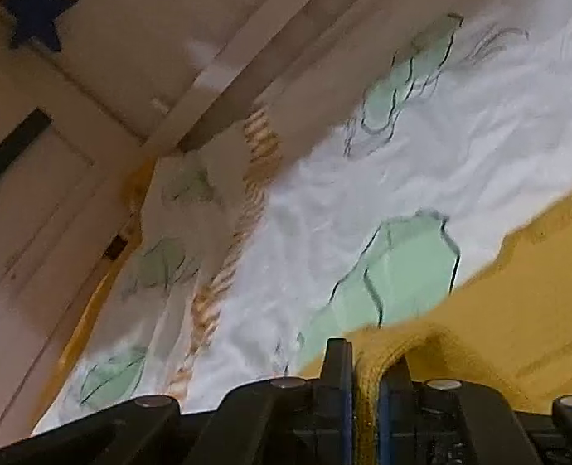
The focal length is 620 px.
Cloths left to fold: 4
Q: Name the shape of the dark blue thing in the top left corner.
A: Star, partly cut off
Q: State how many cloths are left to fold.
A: There are 4 cloths left to fold.
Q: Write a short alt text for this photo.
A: A tilted view past a dark gripper of white fabric with pale green leaf-like patterns and a mustard-yellow cloth.
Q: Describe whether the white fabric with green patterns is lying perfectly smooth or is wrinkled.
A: The white fabric is wrinkled, with soft creases across it.
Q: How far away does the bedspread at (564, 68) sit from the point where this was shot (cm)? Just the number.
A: 51
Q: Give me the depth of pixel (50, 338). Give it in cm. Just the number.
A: 128
